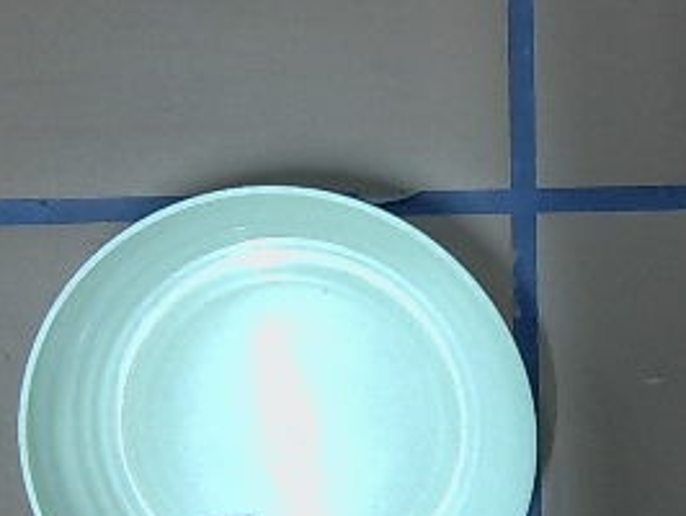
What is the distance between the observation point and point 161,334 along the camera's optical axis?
0.483m

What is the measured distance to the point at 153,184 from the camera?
48.5 cm

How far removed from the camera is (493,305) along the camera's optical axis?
1.466 feet

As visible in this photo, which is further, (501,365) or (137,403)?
(137,403)

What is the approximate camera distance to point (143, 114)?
0.481m

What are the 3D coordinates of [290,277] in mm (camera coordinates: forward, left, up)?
(473, 20, -7)

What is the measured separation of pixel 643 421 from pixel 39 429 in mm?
233

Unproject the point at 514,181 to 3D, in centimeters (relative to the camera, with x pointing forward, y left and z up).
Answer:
(46.2, -6.6, 2.9)

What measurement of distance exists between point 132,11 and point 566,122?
17.0 cm

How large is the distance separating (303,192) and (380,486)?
0.402 feet

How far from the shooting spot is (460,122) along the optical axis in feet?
1.515

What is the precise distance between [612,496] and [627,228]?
10.9 centimetres

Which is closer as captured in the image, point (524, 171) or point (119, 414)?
point (524, 171)

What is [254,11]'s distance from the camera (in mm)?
468

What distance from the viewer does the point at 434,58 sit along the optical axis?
460mm

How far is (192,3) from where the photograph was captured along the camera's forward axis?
471 mm

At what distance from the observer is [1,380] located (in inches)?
19.96

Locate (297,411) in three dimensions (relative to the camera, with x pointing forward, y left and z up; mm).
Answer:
(484, 17, -60)

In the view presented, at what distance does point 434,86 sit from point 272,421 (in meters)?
0.146

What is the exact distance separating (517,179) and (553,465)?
11.6 centimetres
